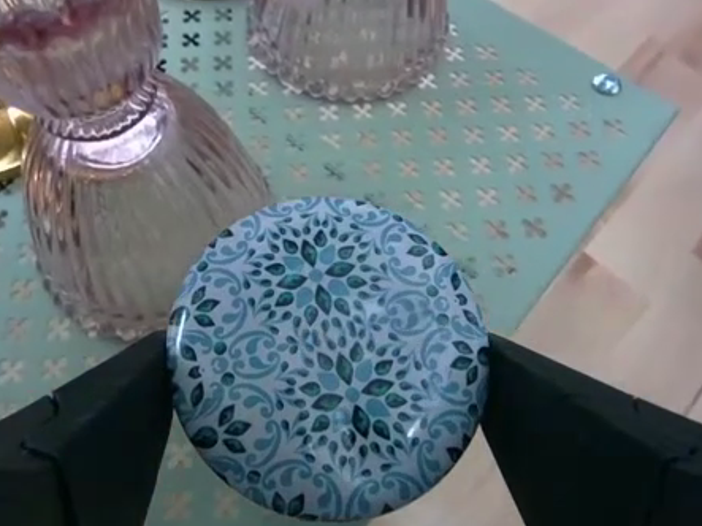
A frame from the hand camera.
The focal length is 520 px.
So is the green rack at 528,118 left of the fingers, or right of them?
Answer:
right
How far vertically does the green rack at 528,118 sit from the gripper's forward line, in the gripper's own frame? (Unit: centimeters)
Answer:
4.4 centimeters up in the tool frame.
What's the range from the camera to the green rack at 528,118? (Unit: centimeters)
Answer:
The depth is 16.4 centimeters.
